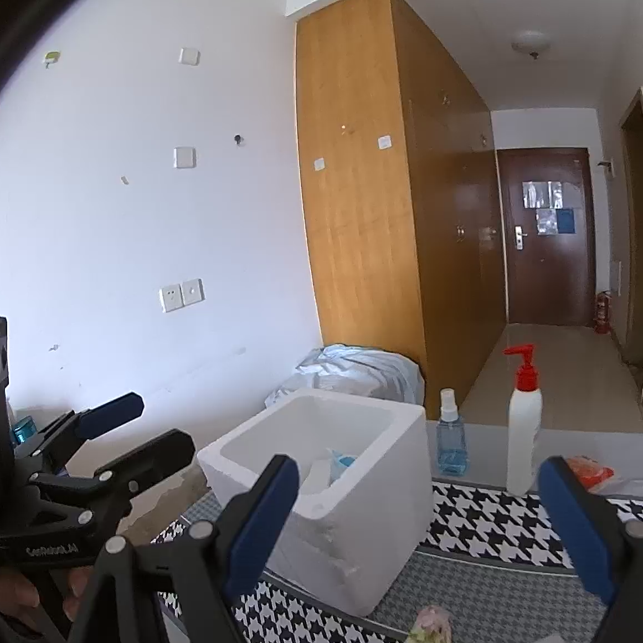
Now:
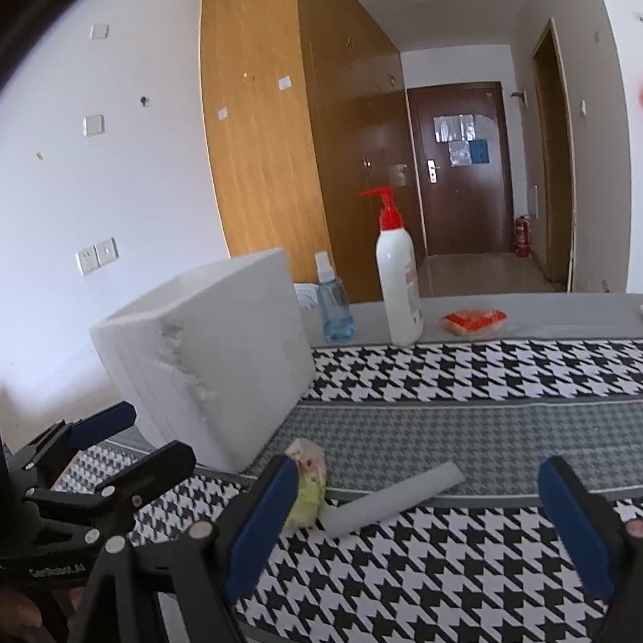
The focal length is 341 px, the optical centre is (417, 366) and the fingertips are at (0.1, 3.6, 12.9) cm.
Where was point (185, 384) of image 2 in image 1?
[333, 565]
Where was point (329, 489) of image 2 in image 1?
out of view
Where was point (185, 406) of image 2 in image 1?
[323, 572]
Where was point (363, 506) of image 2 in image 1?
out of view
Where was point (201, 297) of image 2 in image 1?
[355, 490]
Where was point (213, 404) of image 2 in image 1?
[353, 576]
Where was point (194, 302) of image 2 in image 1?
[349, 498]
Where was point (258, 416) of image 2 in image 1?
[384, 571]
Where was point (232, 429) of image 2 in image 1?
[363, 589]
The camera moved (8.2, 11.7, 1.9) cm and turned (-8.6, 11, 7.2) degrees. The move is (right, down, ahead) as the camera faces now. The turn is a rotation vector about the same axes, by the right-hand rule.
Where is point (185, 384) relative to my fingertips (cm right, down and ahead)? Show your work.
In image 1: (333, 565)
Lens distortion: too large to triangulate
Depth by eye ≈ 21.4 cm
Right of the camera ≈ -17.6 cm
Down from the camera ≈ 1.3 cm
Offset = (right, down, depth) - fingertips = (-17.6, 1.3, 21.4) - (0.1, 3.6, 12.9) = (-17.7, -2.3, 8.5) cm
Between the fingers? no
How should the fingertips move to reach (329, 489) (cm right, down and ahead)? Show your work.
In image 1: out of view, so can't triangulate
Depth by eye ≈ 25.1 cm
Right of the camera ≈ -6.9 cm
Down from the camera ≈ 9.8 cm
Offset = (right, down, depth) - fingertips = (-6.9, 9.8, 25.1) - (0.1, 3.6, 12.9) = (-7.0, 6.2, 12.2) cm
Between the fingers? no
